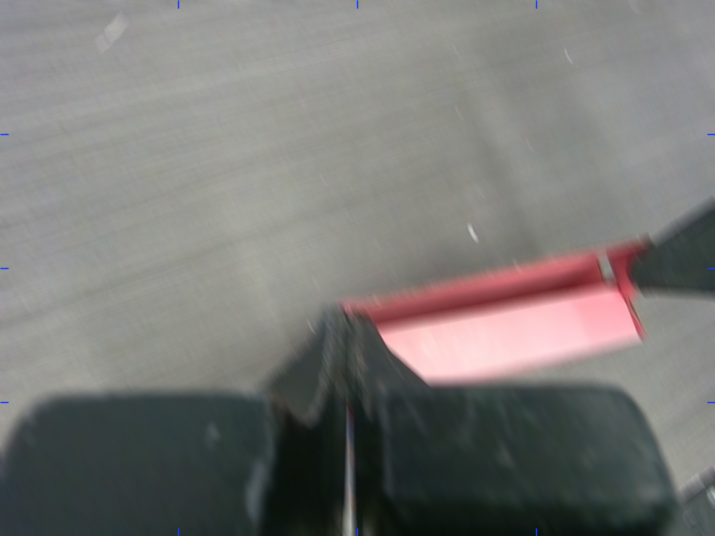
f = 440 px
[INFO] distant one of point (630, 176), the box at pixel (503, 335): Point (630, 176).
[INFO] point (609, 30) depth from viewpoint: 344 mm.
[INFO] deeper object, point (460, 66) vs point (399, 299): Point (460, 66).
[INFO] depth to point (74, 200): 220 mm.
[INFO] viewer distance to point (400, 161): 269 mm.
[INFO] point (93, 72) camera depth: 239 mm.
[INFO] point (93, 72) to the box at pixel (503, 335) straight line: 252 mm.
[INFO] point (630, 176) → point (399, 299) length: 243 mm.
